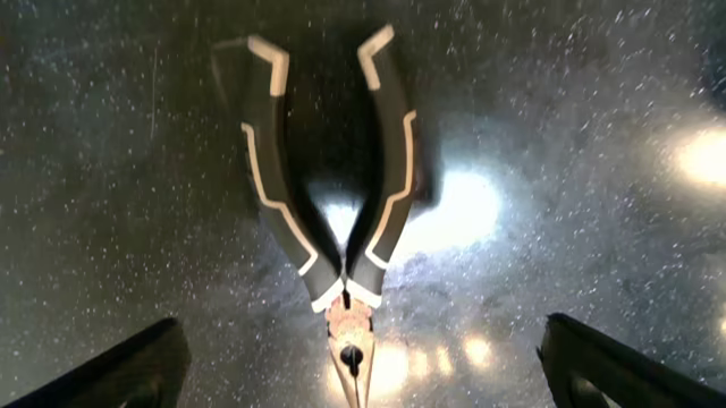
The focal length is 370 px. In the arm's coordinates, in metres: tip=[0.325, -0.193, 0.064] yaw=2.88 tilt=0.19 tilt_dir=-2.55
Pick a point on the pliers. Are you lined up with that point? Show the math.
Pliers: pixel (344, 285)
Spot straight below the gripper: (349, 269)
Error right in the picture ≈ -0.002 m
Error up in the picture ≈ -0.008 m
Picture right, in the arm's axes = (cos(yaw), sin(yaw)) = (cos(2.88), sin(2.88)) = (-0.966, 0.259)
Picture up, in the arm's axes = (-sin(yaw), cos(yaw)) = (-0.259, -0.966)
Move = error right * picture right + error up * picture up = -0.002 * (-0.966, 0.259) + (-0.008) * (-0.259, -0.966) = (0.004, 0.007) m
Target = tip + move = (0.325, -0.193) + (0.004, 0.007) = (0.329, -0.186) m
Distance to move = sqrt(0.004^2 + 0.007^2) = 0.008 m
Lined up (within 0.02 m)? 0.008 < 0.02, so yes
